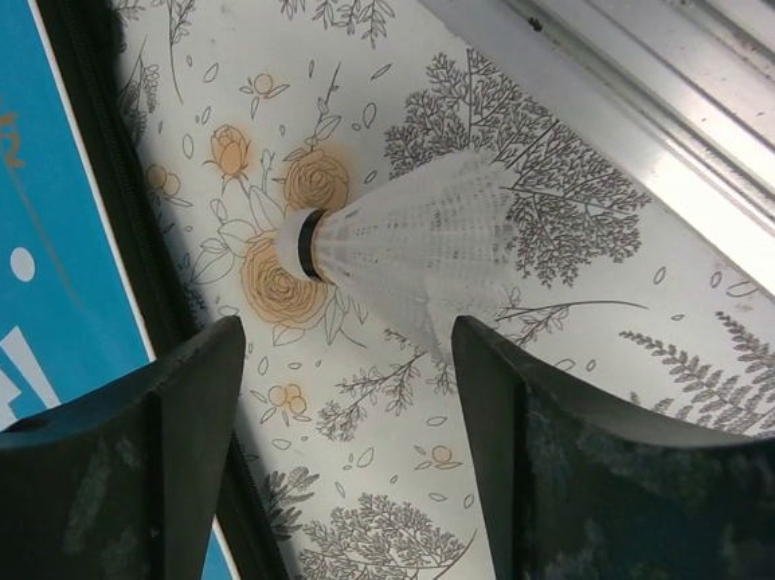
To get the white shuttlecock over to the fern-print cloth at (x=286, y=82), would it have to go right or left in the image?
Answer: left
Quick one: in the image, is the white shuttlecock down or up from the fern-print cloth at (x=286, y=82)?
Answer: down
